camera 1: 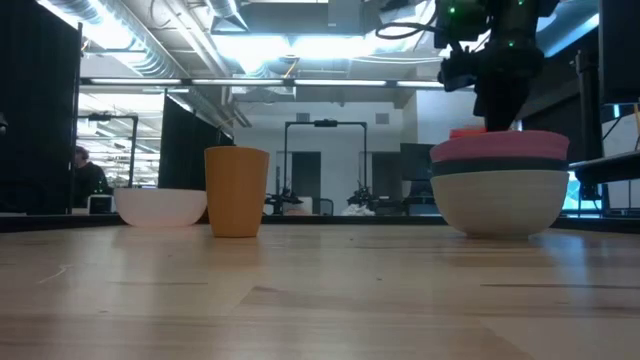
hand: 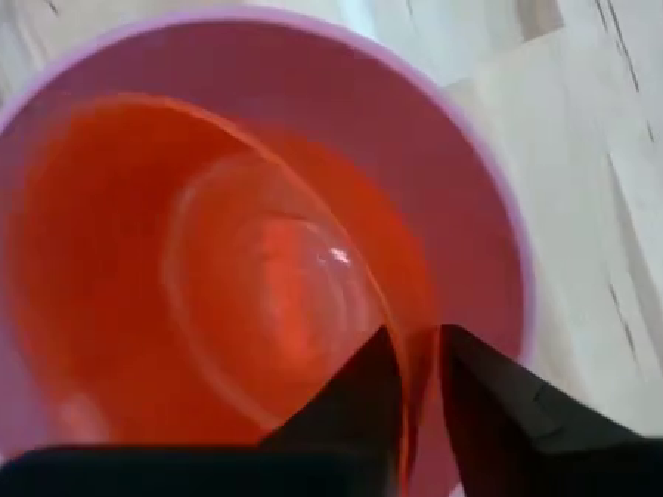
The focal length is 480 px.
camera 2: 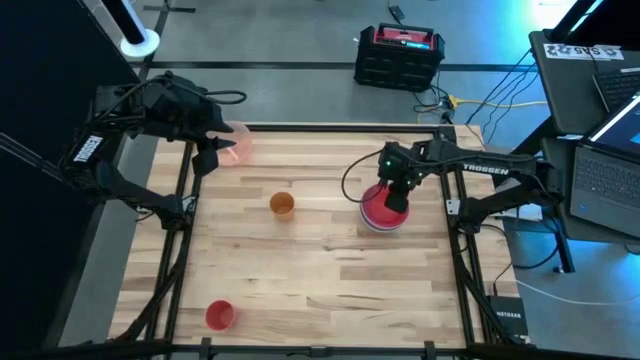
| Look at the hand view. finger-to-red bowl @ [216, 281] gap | 7.9 centimeters |
